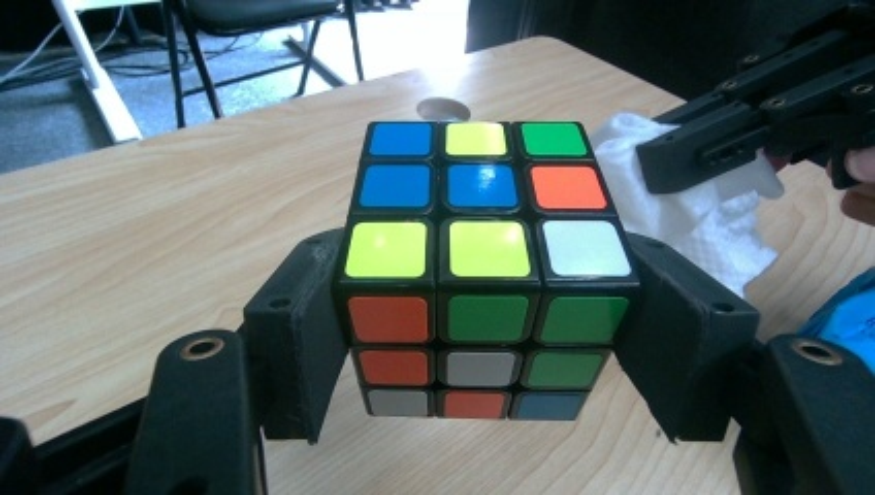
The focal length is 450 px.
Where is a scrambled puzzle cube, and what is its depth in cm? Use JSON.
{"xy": [485, 256], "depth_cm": 7.6}
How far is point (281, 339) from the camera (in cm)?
6.5
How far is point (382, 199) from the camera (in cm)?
8.7
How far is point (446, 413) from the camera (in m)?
0.107
